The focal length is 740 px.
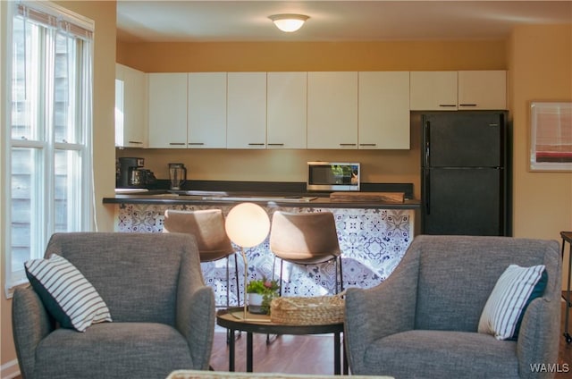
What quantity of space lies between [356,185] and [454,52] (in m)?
1.68

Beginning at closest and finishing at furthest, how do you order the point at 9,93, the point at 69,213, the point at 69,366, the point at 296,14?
the point at 69,366, the point at 9,93, the point at 69,213, the point at 296,14

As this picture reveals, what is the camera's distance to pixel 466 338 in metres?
3.04

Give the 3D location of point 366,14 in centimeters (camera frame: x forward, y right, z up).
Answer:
(630, 69, 149)

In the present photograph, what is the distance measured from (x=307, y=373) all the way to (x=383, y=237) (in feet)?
4.29

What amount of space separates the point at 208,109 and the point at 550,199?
3411 millimetres

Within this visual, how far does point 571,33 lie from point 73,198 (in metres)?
4.69

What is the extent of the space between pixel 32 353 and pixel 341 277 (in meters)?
2.38

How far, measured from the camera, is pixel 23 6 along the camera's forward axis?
13.2ft

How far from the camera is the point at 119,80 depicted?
275 inches

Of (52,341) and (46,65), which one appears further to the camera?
(46,65)

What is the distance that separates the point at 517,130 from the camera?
685 cm

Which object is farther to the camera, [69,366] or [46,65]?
[46,65]

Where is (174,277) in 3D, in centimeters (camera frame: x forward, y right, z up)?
(355, -53, -42)

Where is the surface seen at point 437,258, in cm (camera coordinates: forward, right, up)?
(346, 71, -32)

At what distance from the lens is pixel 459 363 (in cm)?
289

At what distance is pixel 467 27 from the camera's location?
22.4 ft

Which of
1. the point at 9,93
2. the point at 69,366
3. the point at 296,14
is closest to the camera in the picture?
the point at 69,366

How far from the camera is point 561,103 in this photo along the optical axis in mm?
6770

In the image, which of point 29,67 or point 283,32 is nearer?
point 29,67

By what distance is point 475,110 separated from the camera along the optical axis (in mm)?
7188

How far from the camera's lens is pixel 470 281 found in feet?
11.1

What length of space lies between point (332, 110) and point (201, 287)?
436cm
